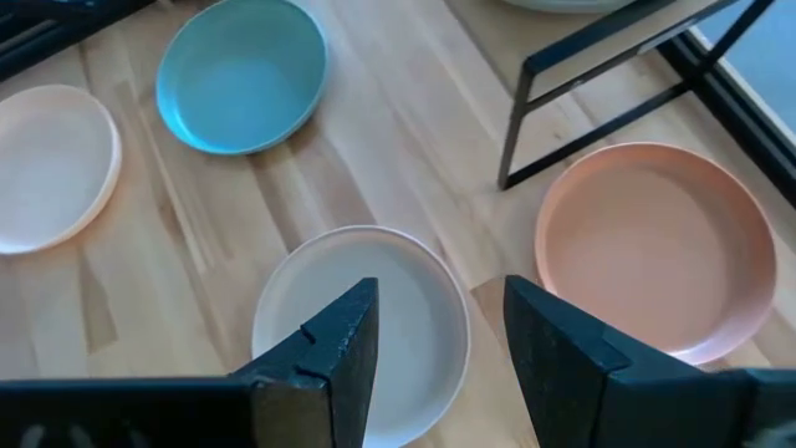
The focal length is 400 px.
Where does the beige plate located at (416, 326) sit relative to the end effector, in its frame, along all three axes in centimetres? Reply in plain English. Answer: Travel 0.2cm to the left, 15.3cm down and 20.4cm forward.
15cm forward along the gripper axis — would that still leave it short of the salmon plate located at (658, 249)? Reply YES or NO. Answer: YES
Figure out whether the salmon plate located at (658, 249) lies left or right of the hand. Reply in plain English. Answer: Looks like right.
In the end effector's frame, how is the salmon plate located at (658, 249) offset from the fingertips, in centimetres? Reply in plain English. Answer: In the tool frame, the offset from the fingertips to the salmon plate located at (658, 249) is 20.9cm to the right, 8.7cm down and 22.2cm forward.
